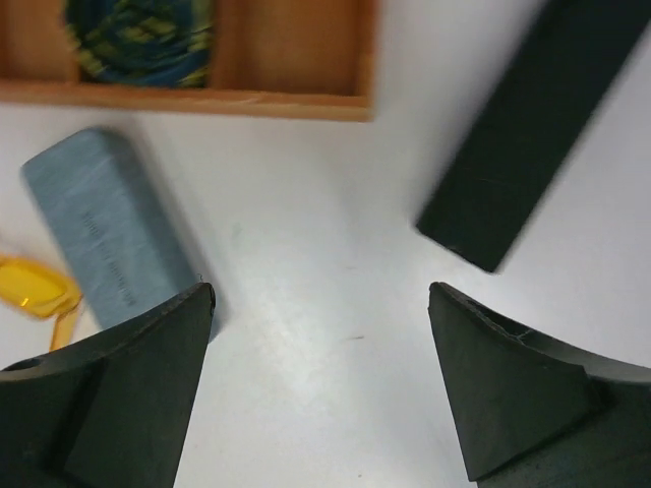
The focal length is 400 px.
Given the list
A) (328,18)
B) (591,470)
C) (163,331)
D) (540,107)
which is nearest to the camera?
(591,470)

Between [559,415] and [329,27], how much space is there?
0.803 ft

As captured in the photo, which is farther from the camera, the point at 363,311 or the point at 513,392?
the point at 363,311

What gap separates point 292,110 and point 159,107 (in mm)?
90

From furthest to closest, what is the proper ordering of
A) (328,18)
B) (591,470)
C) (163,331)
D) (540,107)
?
(328,18)
(540,107)
(163,331)
(591,470)

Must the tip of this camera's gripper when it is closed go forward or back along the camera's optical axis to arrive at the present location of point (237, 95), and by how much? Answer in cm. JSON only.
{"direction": "forward", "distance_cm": 6.7}

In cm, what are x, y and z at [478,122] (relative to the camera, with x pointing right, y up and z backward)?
(8.7, 7.0, -22.4)

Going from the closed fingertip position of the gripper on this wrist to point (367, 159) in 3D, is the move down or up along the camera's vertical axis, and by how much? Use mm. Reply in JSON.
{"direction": "up", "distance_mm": 73}

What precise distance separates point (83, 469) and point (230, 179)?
220mm

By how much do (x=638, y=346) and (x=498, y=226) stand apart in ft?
0.44

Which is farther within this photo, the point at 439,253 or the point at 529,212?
the point at 439,253

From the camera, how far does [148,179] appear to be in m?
0.27

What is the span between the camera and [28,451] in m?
0.06

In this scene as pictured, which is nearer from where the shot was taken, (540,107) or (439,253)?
(540,107)

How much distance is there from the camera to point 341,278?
0.27 m

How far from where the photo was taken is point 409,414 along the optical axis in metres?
0.28

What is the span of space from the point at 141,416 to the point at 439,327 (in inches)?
3.72

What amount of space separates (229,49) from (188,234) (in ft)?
0.41

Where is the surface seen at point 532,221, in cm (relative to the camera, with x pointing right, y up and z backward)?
(13.3, 1.6, -25.3)

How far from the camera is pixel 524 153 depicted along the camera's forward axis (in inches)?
8.65

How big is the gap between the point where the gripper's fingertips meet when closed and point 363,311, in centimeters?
13.2

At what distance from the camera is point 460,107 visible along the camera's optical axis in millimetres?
248

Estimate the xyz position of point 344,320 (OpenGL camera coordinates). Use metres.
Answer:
(0.013, -0.053, -0.278)

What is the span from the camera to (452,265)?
263 millimetres

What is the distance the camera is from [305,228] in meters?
0.27

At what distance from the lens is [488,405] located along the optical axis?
0.318ft

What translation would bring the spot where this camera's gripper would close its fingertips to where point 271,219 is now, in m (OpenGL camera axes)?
(-0.036, 0.035, -0.124)
